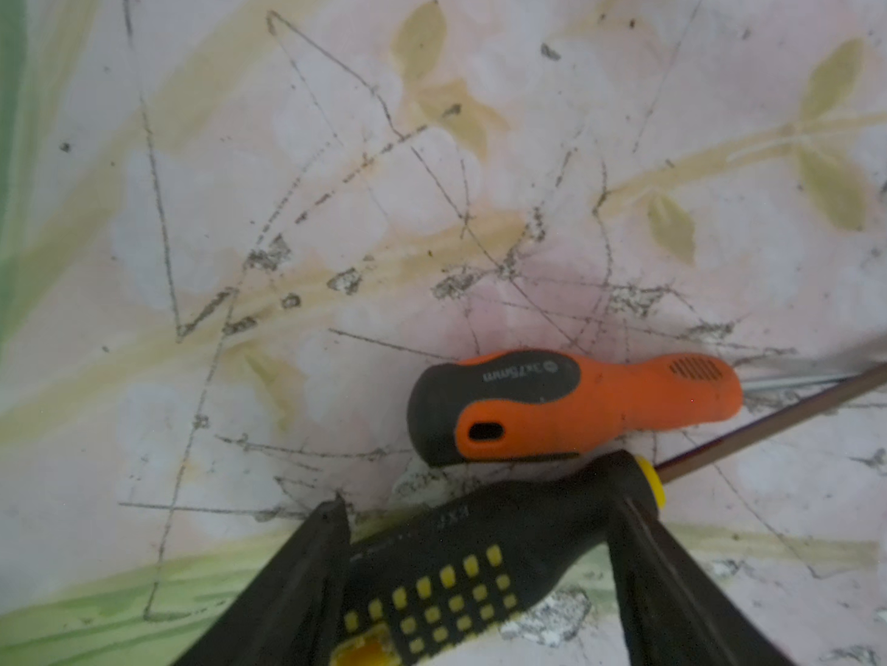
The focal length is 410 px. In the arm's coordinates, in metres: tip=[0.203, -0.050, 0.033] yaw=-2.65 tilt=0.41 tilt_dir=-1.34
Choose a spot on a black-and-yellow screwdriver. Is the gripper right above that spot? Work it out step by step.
Black-and-yellow screwdriver: pixel (471, 568)
Where the gripper would land: (479, 522)
Error right in the picture ≈ -0.002 m
Error up in the picture ≈ -0.008 m
Picture right, in the arm's axes = (cos(yaw), sin(yaw)) = (cos(-2.65), sin(-2.65)) = (-0.882, -0.472)
Picture up, in the arm's axes = (-sin(yaw), cos(yaw)) = (0.472, -0.882)
Move = error right × picture right + error up × picture up = -0.002 × (-0.882, -0.472) + (-0.008) × (0.472, -0.882) = (-0.002, 0.008) m
Goal = tip + move = (0.203, -0.050) + (-0.002, 0.008) = (0.201, -0.042) m
Length of the move = √((-0.002)² + 0.008²) = 0.008 m
Lined up (within 0.02 m)? 0.008 < 0.02, so yes
